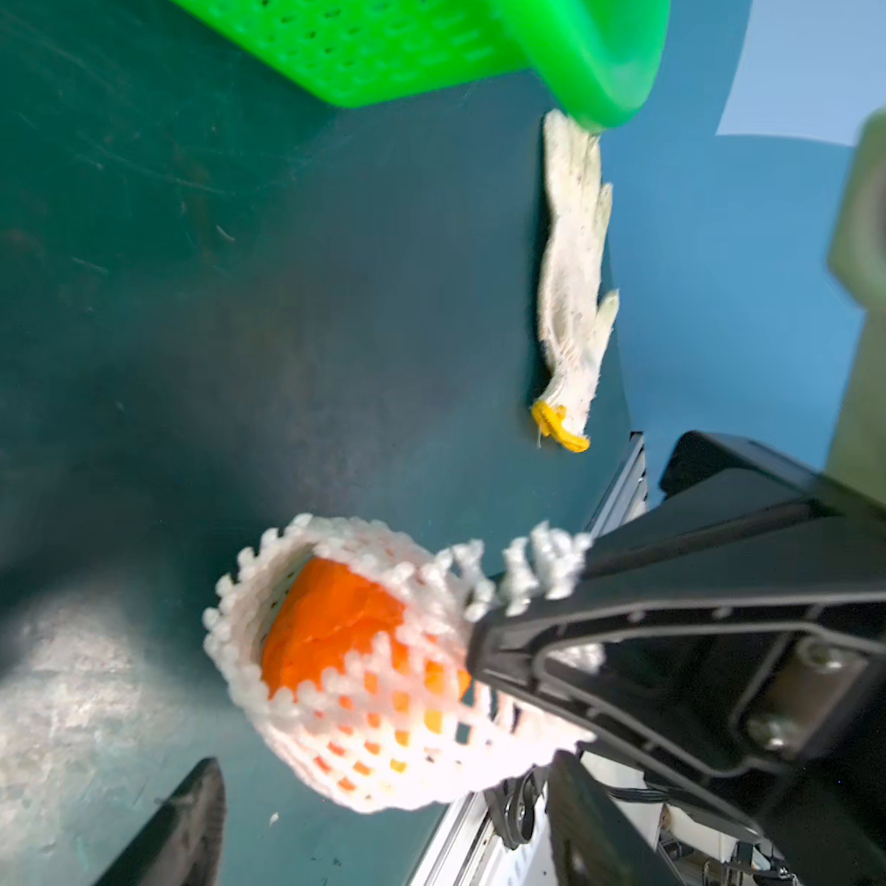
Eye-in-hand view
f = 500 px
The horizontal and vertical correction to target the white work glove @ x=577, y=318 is 12.7 cm right and 2.4 cm up.
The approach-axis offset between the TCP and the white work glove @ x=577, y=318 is 27.9 cm.
